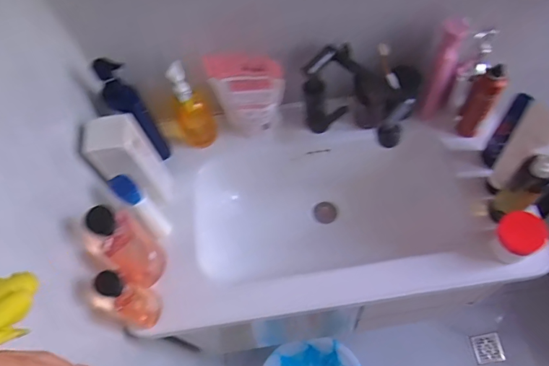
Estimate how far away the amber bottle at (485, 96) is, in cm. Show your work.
Edge pixels: (503, 64), (458, 135)
Physical span ≈ 17.2 cm
Apparent span = √((503 − 458)² + (135 − 64)²) = 84 px
Focal length ≈ 400 px
Distance from the camera = focal length × physical span ÷ apparent span = 400 × 17.2 ÷ 84 = 81.9 cm
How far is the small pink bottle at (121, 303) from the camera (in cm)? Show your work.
Edge pixels: (91, 283), (159, 317)
Physical span ≈ 12.2 cm
Apparent span = √((159 − 91)² + (317 − 283)²) = 76 px
Distance from the camera = focal length × physical span ÷ apparent span = 400 × 12.2 ÷ 76 = 64.2 cm
